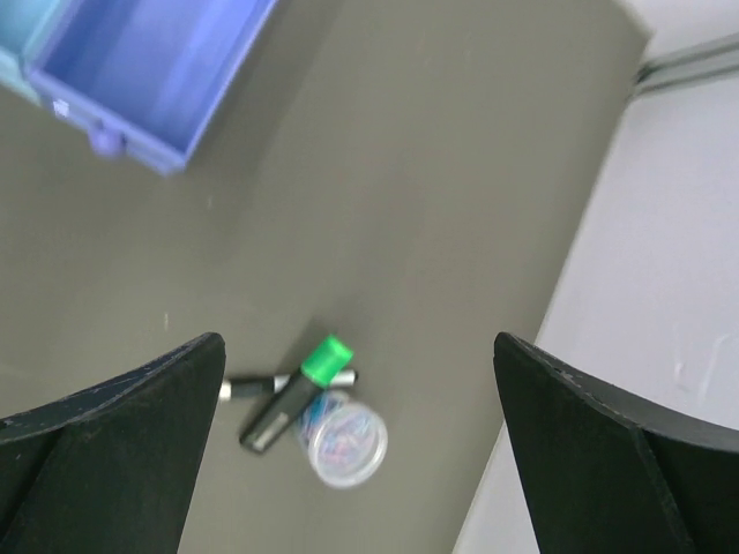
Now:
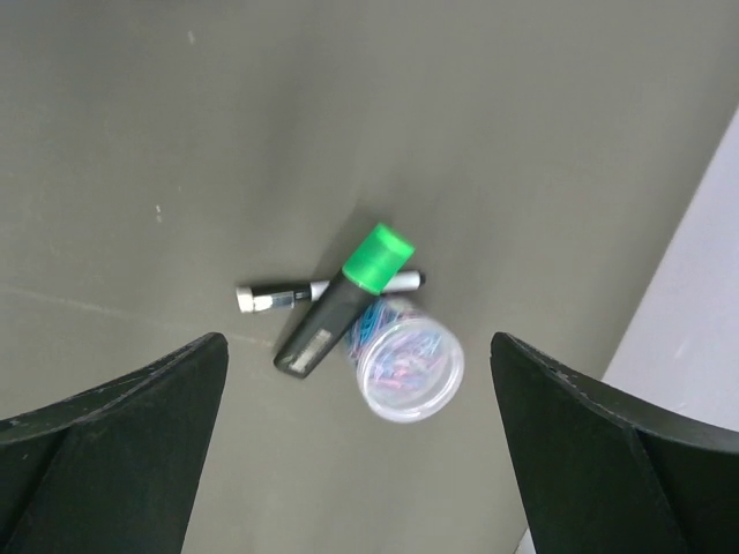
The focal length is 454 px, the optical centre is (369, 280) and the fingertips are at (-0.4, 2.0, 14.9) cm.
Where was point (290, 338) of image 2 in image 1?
[255, 421]
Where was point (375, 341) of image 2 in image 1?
[323, 422]
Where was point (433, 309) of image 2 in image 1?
[364, 399]
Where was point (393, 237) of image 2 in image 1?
[338, 344]
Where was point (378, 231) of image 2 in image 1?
[328, 339]
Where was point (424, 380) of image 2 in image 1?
[357, 454]
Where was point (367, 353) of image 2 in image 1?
[317, 432]
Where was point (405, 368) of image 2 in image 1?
[343, 444]
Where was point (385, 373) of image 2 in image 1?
[329, 448]
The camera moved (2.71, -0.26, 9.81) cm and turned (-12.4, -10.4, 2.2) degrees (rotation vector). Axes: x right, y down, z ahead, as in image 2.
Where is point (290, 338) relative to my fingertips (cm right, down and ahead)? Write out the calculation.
Match in image 1: (255, 421)
Lens distortion: small
With the camera's turn undone = (255, 421) rotated by (12.4, 10.4, -2.2) degrees = (346, 318)
Shift in x = 346 - 290 = 56 px
Pixels from centre = 346 - 369 = -23 px
Depth = (focal length * move right - pixels from centre * move ahead) / shift = (454 * 2.71 - (-23) * 9.81) / 56 = (1230.34 - (-225.63)) / 56 = 1455.97 / 56 = 26.0 cm
Right of the camera = (x - centre x) * depth / focal length = (290 - 369) * 26.0 / 454 = -4.5 cm
Down from the camera = (y - centre y) * depth / focal length = (338 - 280) * 26.0 / 454 = 3.3 cm
Offset = (right, down, depth) - fingertips = (-4.5, 3.3, 26.0) - (-0.4, 2.0, 14.9) = (-4.1, 1.3, 11.1) cm
Between the fingers? no
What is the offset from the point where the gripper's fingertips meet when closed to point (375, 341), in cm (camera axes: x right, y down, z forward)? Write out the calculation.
Match in image 1: (323, 422)
Lens distortion: small
With the camera's turn undone = (323, 422) rotated by (12.4, 10.4, -2.2) degrees = (410, 319)
Shift in x = 410 - 375 = 35 px
Pixels from centre = 410 - 369 = 41 px
Depth = (focal length * move right - pixels from centre * move ahead) / shift = (454 * 2.71 - 41 * 9.81) / 35 = (1230.34 - 402.21) / 35 = 828.13 / 35 = 23.7 cm
Right of the camera = (x - centre x) * depth / focal length = (375 - 369) * 23.7 / 454 = 0.3 cm
Down from the camera = (y - centre y) * depth / focal length = (341 - 280) * 23.7 / 454 = 3.2 cm
Offset = (right, down, depth) - fingertips = (0.3, 3.2, 23.7) - (-0.4, 2.0, 14.9) = (0.7, 1.2, 8.8) cm
Between the fingers? no
